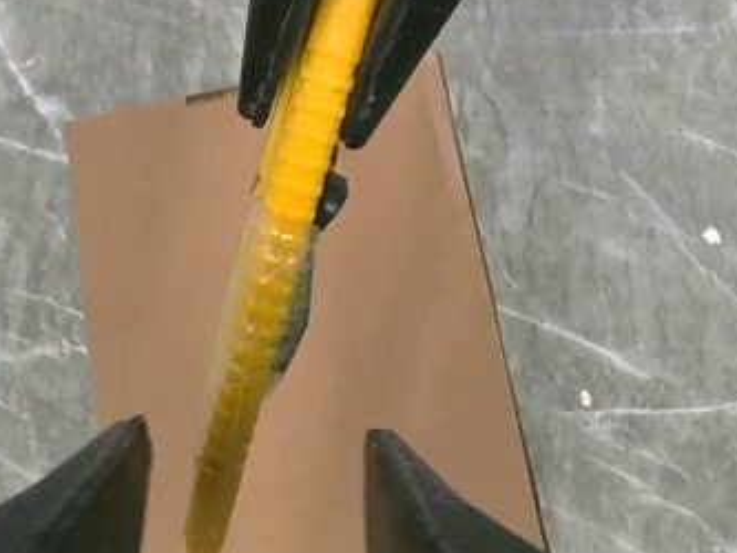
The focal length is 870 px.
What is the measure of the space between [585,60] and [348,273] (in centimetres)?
19.6

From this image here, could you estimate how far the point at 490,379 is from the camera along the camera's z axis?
1.224 feet

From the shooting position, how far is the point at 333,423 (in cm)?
36.9

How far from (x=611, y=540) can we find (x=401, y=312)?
0.154 m

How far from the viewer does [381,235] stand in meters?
0.392

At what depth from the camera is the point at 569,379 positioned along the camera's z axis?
17.25 inches

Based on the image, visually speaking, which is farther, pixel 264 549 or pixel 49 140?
pixel 49 140

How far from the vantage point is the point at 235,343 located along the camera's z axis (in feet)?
0.447

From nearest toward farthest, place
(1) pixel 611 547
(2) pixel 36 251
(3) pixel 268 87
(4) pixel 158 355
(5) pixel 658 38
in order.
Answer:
(3) pixel 268 87
(4) pixel 158 355
(1) pixel 611 547
(2) pixel 36 251
(5) pixel 658 38

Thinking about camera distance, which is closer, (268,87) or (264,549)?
(268,87)

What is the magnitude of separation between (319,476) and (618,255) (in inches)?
7.81

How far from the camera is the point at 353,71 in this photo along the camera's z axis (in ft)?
0.407

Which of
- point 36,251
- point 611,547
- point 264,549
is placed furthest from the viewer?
point 36,251

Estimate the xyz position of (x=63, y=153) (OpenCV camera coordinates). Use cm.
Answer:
(-17.1, -6.9, 47.7)

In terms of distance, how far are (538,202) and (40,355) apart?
0.274 m

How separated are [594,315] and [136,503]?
345 millimetres

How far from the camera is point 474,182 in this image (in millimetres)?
468

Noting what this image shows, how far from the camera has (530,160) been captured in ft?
1.546

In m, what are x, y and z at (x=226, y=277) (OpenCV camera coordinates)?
(-0.064, 0.001, 0.388)

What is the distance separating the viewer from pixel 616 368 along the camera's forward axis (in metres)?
0.439

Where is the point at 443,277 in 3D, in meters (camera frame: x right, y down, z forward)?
(0.032, 0.001, 0.386)

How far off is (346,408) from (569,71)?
0.764ft

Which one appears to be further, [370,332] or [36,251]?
[36,251]
